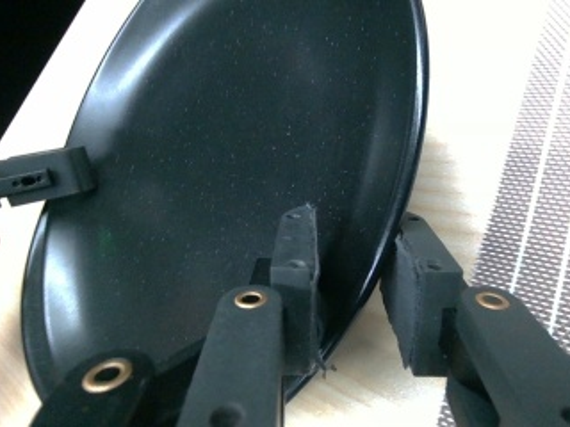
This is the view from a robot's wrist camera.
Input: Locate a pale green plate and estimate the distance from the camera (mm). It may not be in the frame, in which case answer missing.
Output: missing
Input: How far from the camera would you say the point at (362, 153) is (mm)? Use a full sentence.
Output: The point at (362, 153) has a depth from the camera of 111 millimetres.
Input: Find out if the top plate at (234, 150) is farther than 400 millimetres from the camera
It may not be in the frame, in which case answer missing.
Output: No
Input: Is the distance from the camera to the point at (205, 404) greater than the distance to the point at (38, 344)?
Output: No
